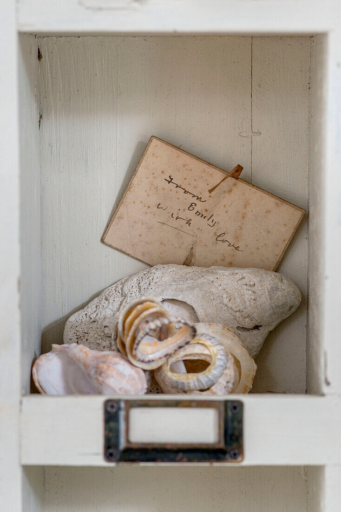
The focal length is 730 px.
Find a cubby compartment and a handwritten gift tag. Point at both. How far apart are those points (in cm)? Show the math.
Cubby compartment: pixel (191, 116), depth ≈ 43.5 cm
Handwritten gift tag: pixel (199, 215), depth ≈ 43.1 cm
Offset in the image plane ≈ 6.0 cm
Depth offset = 43.5 - 43.1 = 0.4 cm
Straight-line distance = √(offset in the image plane² + depth offset²) = √(6.0² + 0.4²) = 6.0 cm
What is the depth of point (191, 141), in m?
0.435
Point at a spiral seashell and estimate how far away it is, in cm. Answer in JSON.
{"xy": [197, 352], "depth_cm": 37.6}
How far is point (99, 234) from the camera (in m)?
0.439
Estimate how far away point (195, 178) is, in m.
0.429
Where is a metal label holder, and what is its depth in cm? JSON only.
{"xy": [173, 449], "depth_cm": 35.6}
